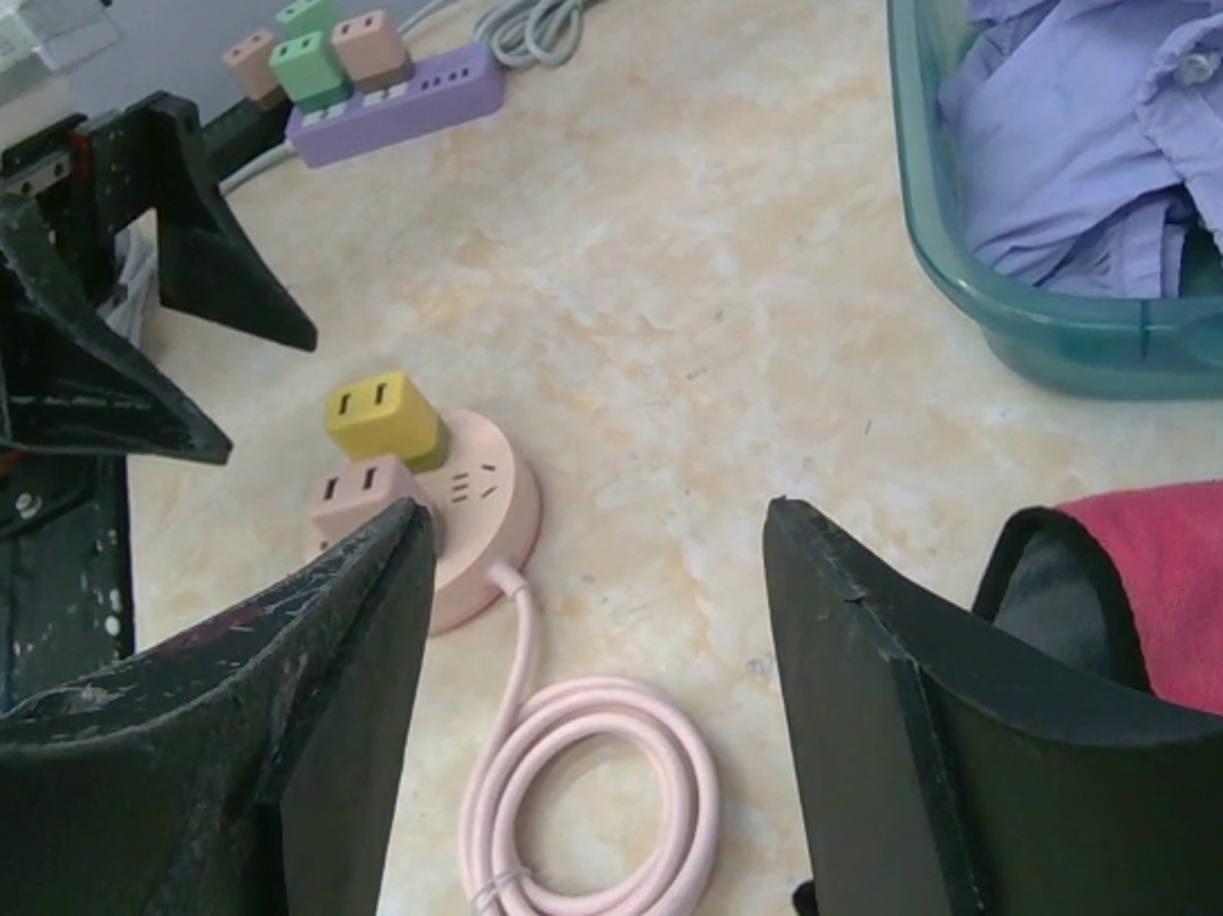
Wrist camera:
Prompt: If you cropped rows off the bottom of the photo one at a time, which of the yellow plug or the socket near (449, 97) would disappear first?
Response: The yellow plug.

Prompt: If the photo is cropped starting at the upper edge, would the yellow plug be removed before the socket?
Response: No.

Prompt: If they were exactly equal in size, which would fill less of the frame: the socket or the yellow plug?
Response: The socket.

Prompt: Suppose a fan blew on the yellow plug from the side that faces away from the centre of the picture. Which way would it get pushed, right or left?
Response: Right.

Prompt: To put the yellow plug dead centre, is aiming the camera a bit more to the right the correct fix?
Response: No.

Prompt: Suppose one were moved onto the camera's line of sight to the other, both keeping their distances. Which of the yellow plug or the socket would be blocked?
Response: The socket.

